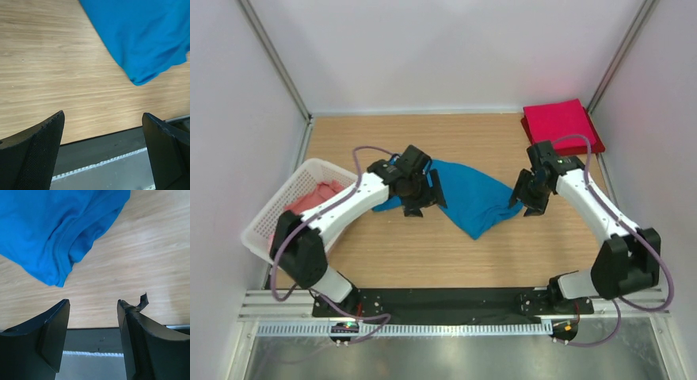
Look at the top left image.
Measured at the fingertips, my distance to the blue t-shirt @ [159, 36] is 176 millimeters.
